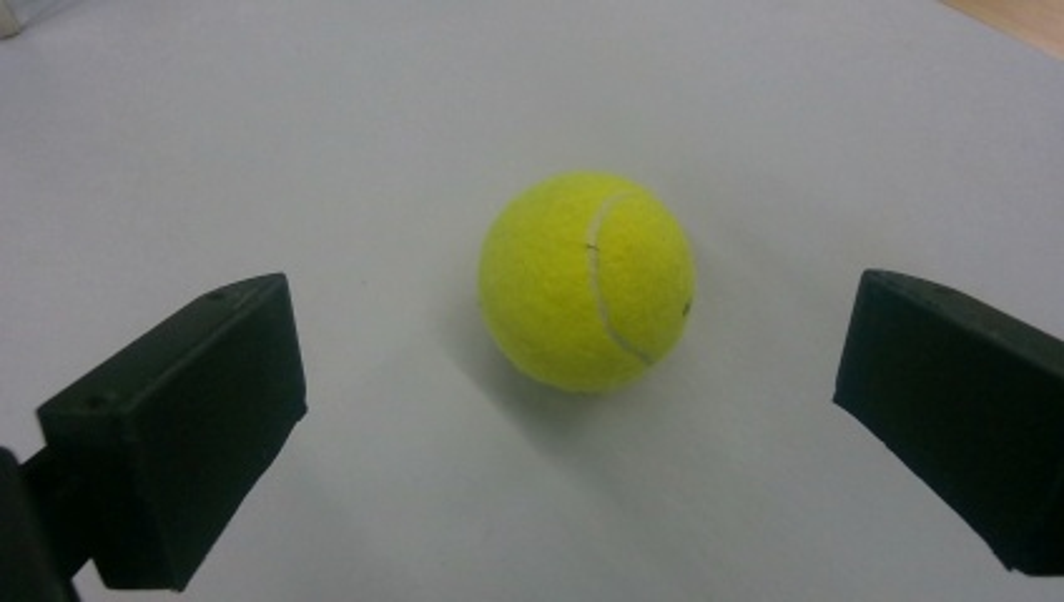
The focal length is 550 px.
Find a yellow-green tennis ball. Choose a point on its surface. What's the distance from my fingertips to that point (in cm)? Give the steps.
Where the fingertips would meet: at (574, 332), depth ≈ 11.2 cm
Yellow-green tennis ball: at (585, 254), depth ≈ 14.0 cm
Ahead = object depth - fingertip depth = 14.0 - 11.2 = 2.8 cm
Right of the fingertips ≈ 0.5 cm
Down from the fingertips ≈ -1.8 cm
Total distance = √(ahead² + right² + down²) = √(2.8² + 0.5² + (-1.8)²) = 3.4 cm
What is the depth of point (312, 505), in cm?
17.3
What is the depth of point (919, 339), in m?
0.07
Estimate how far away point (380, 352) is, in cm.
19.5
